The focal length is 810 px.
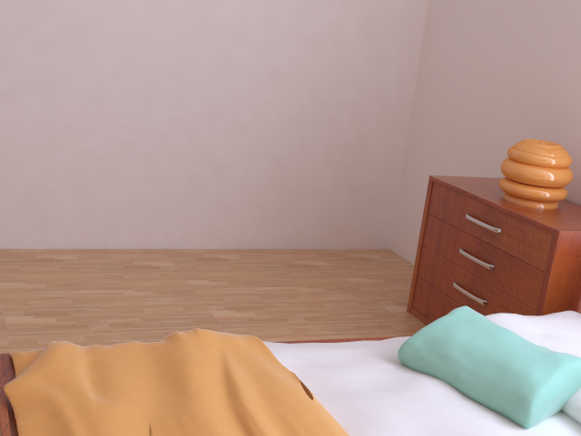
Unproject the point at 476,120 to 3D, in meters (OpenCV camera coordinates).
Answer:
(0.88, -0.46, 3.87)

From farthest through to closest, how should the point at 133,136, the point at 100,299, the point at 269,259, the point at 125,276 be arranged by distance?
the point at 269,259 > the point at 133,136 > the point at 125,276 > the point at 100,299

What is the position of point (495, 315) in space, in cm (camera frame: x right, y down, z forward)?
(63, 30, 253)

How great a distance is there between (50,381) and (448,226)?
6.37 ft

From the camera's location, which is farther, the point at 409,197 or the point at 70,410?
the point at 409,197

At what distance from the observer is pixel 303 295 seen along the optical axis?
366 cm

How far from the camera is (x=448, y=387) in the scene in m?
2.16

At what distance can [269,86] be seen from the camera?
13.3 feet

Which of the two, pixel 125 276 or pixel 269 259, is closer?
pixel 125 276

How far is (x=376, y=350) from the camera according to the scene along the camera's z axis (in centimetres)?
236

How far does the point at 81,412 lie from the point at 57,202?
85.8 inches

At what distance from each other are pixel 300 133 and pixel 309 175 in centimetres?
23

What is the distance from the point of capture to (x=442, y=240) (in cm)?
340

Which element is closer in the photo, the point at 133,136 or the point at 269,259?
the point at 133,136

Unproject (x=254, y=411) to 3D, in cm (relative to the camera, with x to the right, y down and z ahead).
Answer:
(-8, 44, 185)

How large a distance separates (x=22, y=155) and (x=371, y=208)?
1.87 metres

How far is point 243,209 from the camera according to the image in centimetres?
417

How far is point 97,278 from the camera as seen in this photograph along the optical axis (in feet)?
11.6

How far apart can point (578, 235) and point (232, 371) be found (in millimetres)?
1396

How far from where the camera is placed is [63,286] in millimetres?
3388

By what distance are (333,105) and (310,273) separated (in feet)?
2.93

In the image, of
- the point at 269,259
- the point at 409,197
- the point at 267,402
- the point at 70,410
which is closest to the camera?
the point at 70,410

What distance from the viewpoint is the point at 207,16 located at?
3822mm
